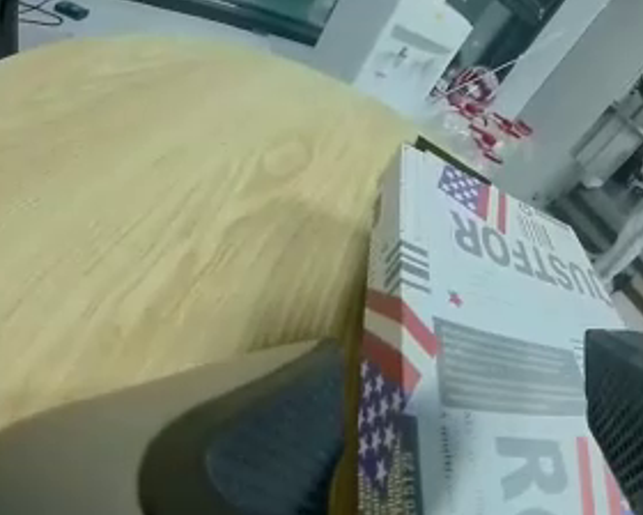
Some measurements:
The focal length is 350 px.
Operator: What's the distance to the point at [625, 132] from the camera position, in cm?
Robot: The estimated depth of the point at [625, 132] from the camera is 141.5 cm.
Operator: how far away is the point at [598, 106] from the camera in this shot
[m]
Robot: From where the picture was taken, the point at [598, 106] is about 1.336 m away.
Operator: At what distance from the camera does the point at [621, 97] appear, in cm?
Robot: From the lens, the point at [621, 97] is about 123.9 cm away.
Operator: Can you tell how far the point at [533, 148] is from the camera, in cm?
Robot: Relative to the camera, the point at [533, 148] sits at a depth of 172.0 cm.
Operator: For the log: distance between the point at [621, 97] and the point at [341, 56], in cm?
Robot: The point at [621, 97] and the point at [341, 56] sit about 159.1 cm from each other.
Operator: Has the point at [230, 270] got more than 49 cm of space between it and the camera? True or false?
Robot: false
